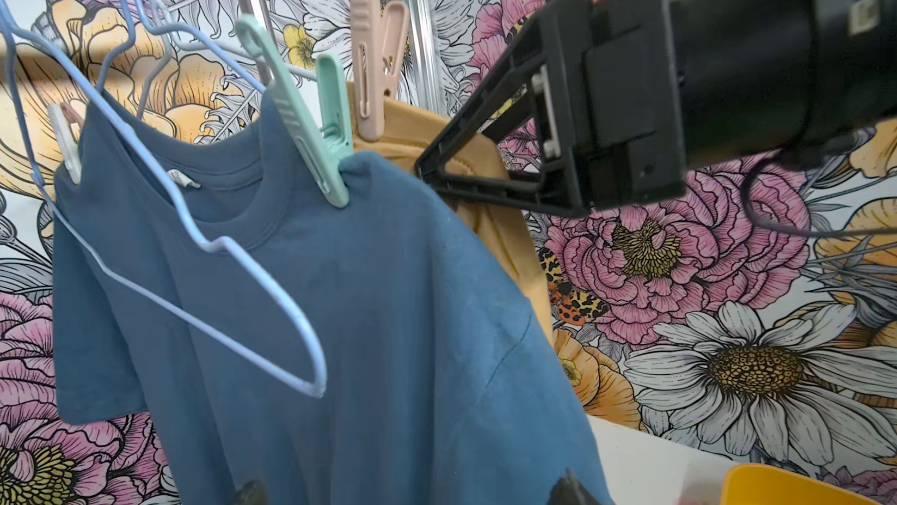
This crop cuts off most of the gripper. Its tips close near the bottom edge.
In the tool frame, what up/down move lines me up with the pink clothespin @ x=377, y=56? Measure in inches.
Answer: Up 4.1 inches.
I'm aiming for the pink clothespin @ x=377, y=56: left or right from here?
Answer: Left.
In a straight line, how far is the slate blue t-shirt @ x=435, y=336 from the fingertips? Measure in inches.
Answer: About 2.5 inches.
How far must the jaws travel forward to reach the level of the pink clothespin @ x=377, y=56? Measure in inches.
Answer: About 5.2 inches.
